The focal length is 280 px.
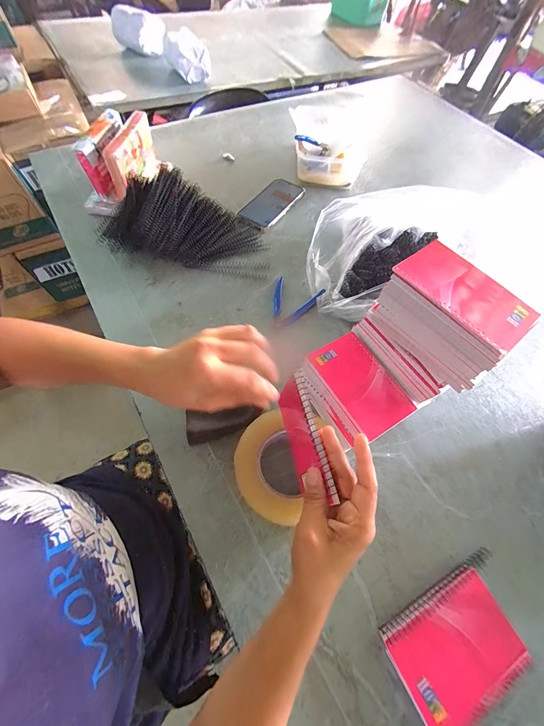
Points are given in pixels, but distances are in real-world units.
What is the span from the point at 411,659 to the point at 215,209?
0.725m

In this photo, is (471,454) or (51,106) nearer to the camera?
(471,454)

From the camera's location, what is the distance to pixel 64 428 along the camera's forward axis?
1.415 m

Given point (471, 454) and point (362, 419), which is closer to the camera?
point (362, 419)

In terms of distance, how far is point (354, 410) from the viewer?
13.51 inches

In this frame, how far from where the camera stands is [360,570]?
32.6 centimetres

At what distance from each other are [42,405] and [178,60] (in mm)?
1647

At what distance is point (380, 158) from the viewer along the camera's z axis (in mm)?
777

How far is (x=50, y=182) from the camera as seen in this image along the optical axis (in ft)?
2.116

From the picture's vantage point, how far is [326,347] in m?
0.381

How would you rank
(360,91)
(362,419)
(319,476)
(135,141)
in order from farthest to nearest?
1. (360,91)
2. (135,141)
3. (362,419)
4. (319,476)

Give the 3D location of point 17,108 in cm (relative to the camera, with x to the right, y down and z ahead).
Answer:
(-90.9, -91.0, 101.0)

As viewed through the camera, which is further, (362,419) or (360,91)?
(360,91)

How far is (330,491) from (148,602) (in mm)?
296

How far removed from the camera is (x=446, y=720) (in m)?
0.264

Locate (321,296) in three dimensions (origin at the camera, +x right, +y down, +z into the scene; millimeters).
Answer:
(88, -119, 503)

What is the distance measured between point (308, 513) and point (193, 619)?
1.064 ft

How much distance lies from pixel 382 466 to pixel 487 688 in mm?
216

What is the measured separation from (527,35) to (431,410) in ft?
7.465

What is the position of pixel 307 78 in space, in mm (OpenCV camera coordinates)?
(173, -1373, 1366)

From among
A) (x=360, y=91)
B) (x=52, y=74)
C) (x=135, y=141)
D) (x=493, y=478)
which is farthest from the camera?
(x=52, y=74)

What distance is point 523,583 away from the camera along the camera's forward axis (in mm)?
329

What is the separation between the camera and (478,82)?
1773mm
